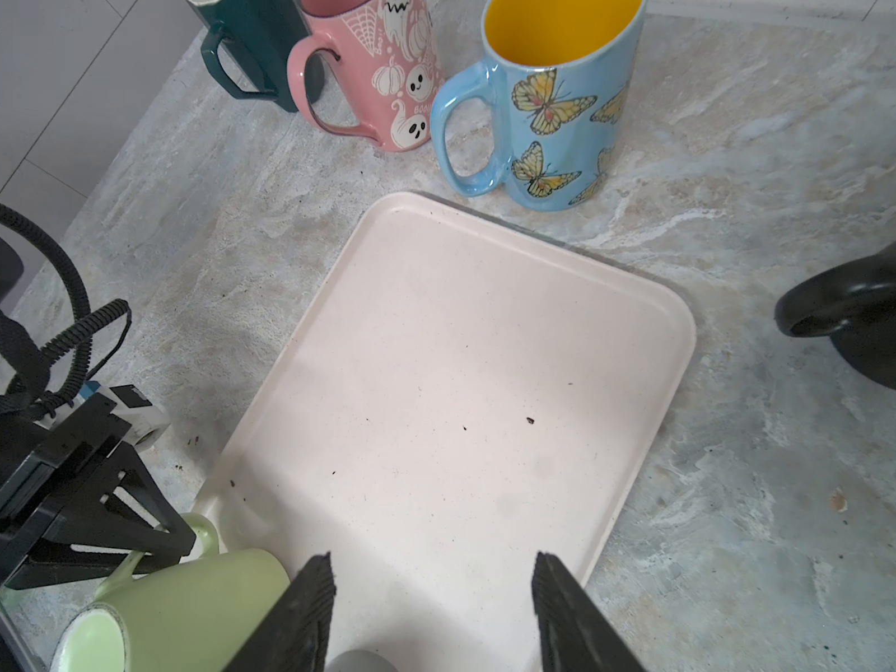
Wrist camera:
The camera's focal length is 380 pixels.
### Would the dark green mug located at (257,29) take up more of the picture if it were relocated to the blue mug located at (549,78)'s position?
yes

### Would the blue mug located at (549,78) need a longer hook than the dark green mug located at (257,29) to pull it in to the camera?
no

### Would pulling the pink ghost mug located at (377,36) toward the blue mug located at (549,78) mean dragging it to the left in the image?
no

### Facing the camera, which way do I nudge the pink ghost mug located at (377,36) so it gets nearer the blue mug located at (549,78), my right or left?
left

### Suppose the dark green mug located at (257,29) gets flicked horizontally so it crosses the whole picture before leaving. Does it go right or left?
right

